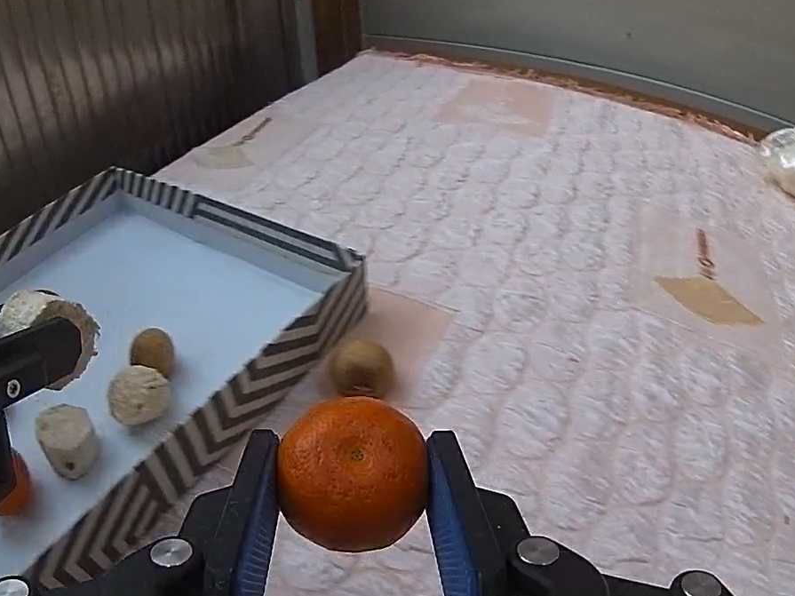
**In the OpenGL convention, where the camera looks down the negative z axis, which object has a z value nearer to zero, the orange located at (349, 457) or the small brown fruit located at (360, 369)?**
the orange

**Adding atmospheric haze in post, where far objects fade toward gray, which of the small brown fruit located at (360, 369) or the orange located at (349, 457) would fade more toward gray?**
the small brown fruit

